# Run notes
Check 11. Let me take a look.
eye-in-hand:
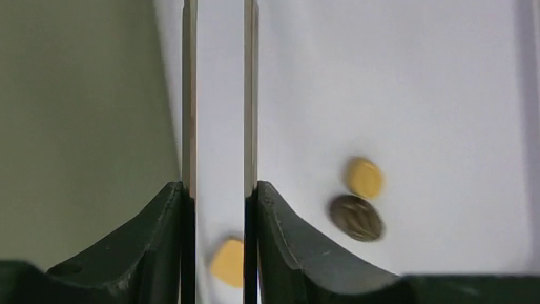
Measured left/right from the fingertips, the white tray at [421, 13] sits 123 millimetres to the right.
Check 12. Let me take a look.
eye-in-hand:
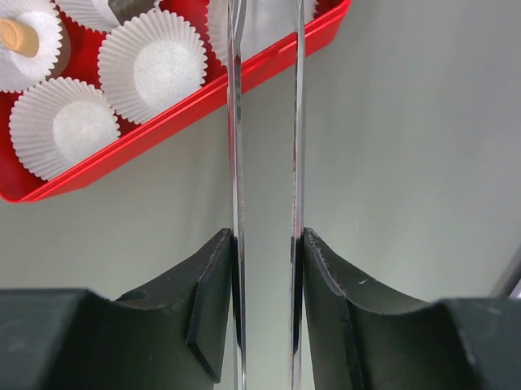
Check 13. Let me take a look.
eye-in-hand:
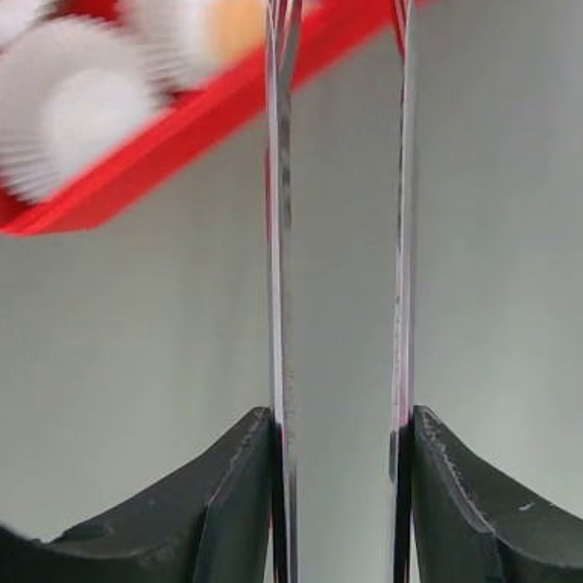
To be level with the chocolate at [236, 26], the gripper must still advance 184 millimetres.
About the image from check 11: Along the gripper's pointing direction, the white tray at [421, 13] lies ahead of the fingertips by 139 millimetres.
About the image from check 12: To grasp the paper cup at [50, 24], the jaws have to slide left.
